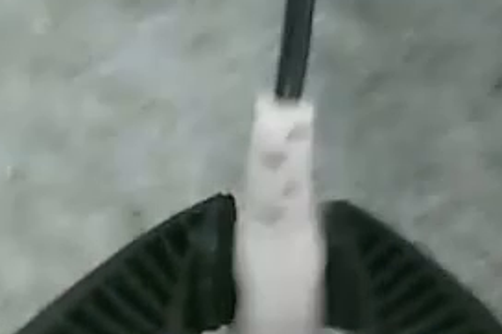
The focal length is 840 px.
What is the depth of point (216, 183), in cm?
16.1
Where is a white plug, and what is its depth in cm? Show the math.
Pixel: (281, 257)
Opposite edges: (236, 294), (322, 287)
Span in the image = sqrt((322 - 236)^2 + (294 - 287)^2) = 86 px
True span: about 1.3 cm
Depth = focal length * true span / span in the image = 840 * 1.3 / 86 = 12.7 cm
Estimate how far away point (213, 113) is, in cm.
15.8
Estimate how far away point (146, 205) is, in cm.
16.1
